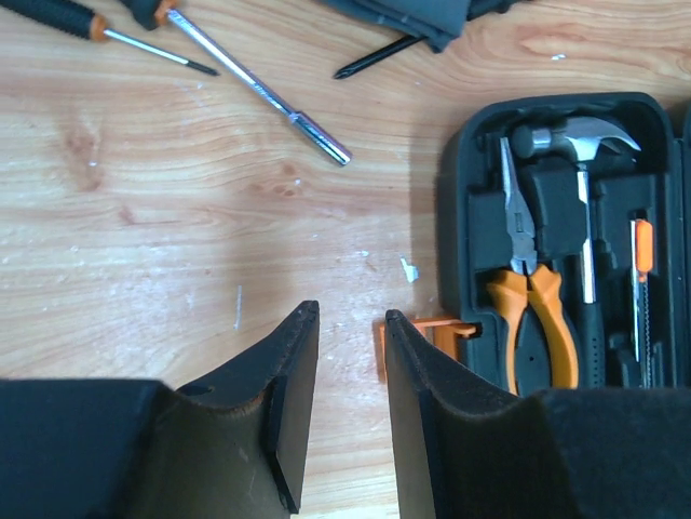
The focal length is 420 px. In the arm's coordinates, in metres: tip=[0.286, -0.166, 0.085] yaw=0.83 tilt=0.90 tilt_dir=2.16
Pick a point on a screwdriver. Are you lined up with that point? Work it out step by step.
Screwdriver: pixel (70, 18)
Spot straight below the gripper: (310, 296)
Error right in the image ≈ -0.106 m
Error up in the image ≈ 0.114 m
Image right, in the arm's axes = (cos(yaw), sin(yaw)) = (cos(0.83), sin(0.83)) = (0.675, 0.738)
Image up, in the arm's axes = (-sin(yaw), cos(yaw)) = (-0.738, 0.675)
Move = error right * image right + error up * image up = -0.106 * (0.675, 0.738) + 0.114 * (-0.738, 0.675) = (-0.156, -0.001) m
New position = tip + move = (0.286, -0.166) + (-0.156, -0.001) = (0.130, -0.167) m
Length of the move = sqrt((-0.156)^2 + (-0.001)^2) = 0.156 m
Lined up (within 0.02 m)? 0.156 >= 0.02, so no
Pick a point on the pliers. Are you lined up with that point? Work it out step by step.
Pliers: pixel (531, 283)
Spot straight below the gripper: (310, 296)
Error right in the image ≈ 0.117 m
Error up in the image ≈ 0.010 m
Image right, in the arm's axes = (cos(yaw), sin(yaw)) = (cos(0.83), sin(0.83)) = (0.675, 0.738)
Image up, in the arm's axes = (-sin(yaw), cos(yaw)) = (-0.738, 0.675)
Move = error right * image right + error up * image up = 0.117 * (0.675, 0.738) + 0.010 * (-0.738, 0.675) = (0.072, 0.093) m
New position = tip + move = (0.286, -0.166) + (0.072, 0.093) = (0.358, -0.073) m
Length of the move = sqrt(0.072^2 + 0.093^2) = 0.118 m
Lined up (within 0.02 m)? 0.118 >= 0.02, so no
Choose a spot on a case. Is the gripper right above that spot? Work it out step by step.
Case: pixel (641, 184)
Spot straight below the gripper: (310, 296)
Error right in the image ≈ 0.188 m
Error up in the image ≈ 0.067 m
Image right, in the arm's axes = (cos(yaw), sin(yaw)) = (cos(0.83), sin(0.83)) = (0.675, 0.738)
Image up, in the arm's axes = (-sin(yaw), cos(yaw)) = (-0.738, 0.675)
Move = error right * image right + error up * image up = 0.188 * (0.675, 0.738) + 0.067 * (-0.738, 0.675) = (0.077, 0.184) m
New position = tip + move = (0.286, -0.166) + (0.077, 0.184) = (0.363, 0.018) m
Length of the move = sqrt(0.077^2 + 0.184^2) = 0.199 m
Lined up (within 0.02 m)? 0.199 >= 0.02, so no
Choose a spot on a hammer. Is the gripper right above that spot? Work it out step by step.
Hammer: pixel (577, 140)
Spot straight below the gripper: (310, 296)
Error right in the image ≈ 0.140 m
Error up in the image ≈ 0.089 m
Image right, in the arm's axes = (cos(yaw), sin(yaw)) = (cos(0.83), sin(0.83)) = (0.675, 0.738)
Image up, in the arm's axes = (-sin(yaw), cos(yaw)) = (-0.738, 0.675)
Move = error right * image right + error up * image up = 0.140 * (0.675, 0.738) + 0.089 * (-0.738, 0.675) = (0.029, 0.163) m
New position = tip + move = (0.286, -0.166) + (0.029, 0.163) = (0.315, -0.003) m
Length of the move = sqrt(0.029^2 + 0.163^2) = 0.166 m
Lined up (within 0.02 m)? 0.166 >= 0.02, so no
